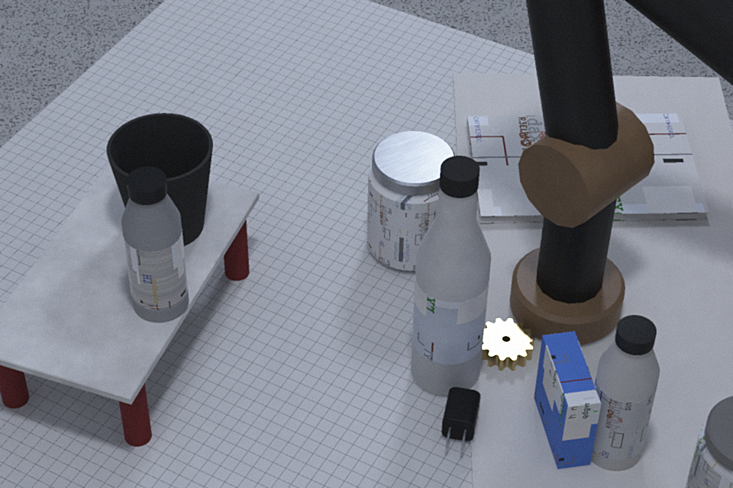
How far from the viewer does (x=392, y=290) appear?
1.385m

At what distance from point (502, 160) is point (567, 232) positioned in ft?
0.795

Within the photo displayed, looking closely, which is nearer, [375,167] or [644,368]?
[644,368]

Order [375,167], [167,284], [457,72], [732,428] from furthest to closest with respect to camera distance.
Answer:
[457,72] → [375,167] → [167,284] → [732,428]

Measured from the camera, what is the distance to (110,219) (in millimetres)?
1329

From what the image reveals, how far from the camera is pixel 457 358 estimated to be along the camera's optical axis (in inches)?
49.67

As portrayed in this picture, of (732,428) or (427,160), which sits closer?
(732,428)

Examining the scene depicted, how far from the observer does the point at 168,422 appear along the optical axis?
1273mm

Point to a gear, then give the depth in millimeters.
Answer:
[507, 345], 1317 millimeters

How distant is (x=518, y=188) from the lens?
1468mm

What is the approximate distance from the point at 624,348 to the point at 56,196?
602mm

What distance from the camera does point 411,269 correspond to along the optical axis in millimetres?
1394

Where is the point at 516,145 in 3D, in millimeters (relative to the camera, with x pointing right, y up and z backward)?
(149, 98, -1514)

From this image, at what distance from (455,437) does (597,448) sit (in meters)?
0.117

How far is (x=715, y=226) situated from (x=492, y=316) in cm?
24.9

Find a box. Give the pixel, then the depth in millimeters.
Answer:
(566, 399), 1187 millimeters

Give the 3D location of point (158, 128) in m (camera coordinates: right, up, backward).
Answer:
(-0.177, 0.099, -1.298)

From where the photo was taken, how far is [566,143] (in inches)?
47.63

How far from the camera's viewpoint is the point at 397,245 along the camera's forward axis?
1.376 m
